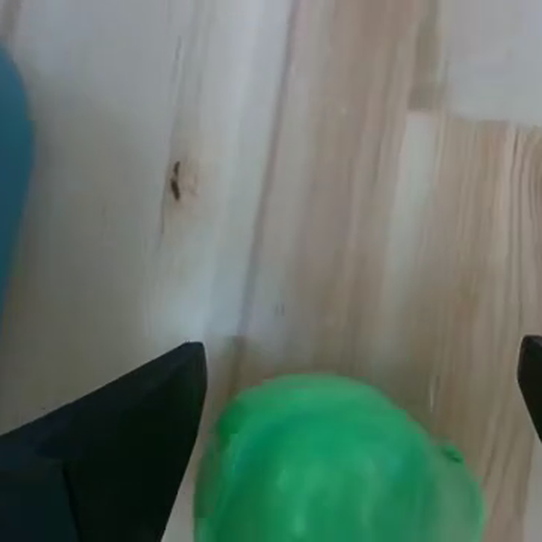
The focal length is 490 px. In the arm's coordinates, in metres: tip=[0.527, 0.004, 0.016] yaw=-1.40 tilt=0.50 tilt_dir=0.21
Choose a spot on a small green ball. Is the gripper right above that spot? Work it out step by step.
Small green ball: pixel (333, 461)
Going straight down, the gripper lands at: (356, 359)
Gap right in the picture ≈ -0.007 m
Gap up in the picture ≈ -0.020 m
Picture right, in the arm's axes = (cos(yaw), sin(yaw)) = (cos(-1.40), sin(-1.40)) = (0.170, -0.985)
Picture up, in the arm's axes = (-sin(yaw), cos(yaw)) = (0.985, 0.170)
Move = gap right × picture right + gap up × picture up = -0.007 × (0.170, -0.985) + (-0.020) × (0.985, 0.170) = (-0.021, 0.003) m
Goal = tip + move = (0.527, 0.004) + (-0.021, 0.003) = (0.506, 0.007) m
Distance to move = √((-0.021)² + 0.003²) = 0.021 m
Lined up (within 0.02 m)? 0.021 ≥ 0.02, so no
